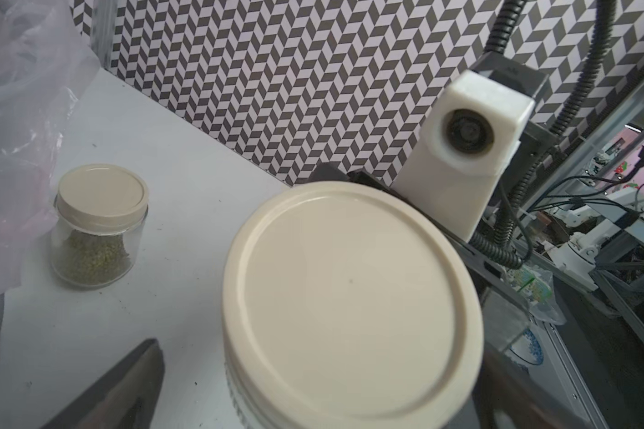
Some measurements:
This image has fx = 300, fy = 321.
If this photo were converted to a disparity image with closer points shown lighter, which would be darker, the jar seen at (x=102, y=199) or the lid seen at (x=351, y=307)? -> the jar
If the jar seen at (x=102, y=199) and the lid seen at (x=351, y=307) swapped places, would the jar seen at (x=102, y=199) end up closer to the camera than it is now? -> yes
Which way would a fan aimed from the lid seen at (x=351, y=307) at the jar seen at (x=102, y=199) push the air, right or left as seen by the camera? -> left
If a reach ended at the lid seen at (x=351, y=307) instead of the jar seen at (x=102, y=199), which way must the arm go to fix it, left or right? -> left
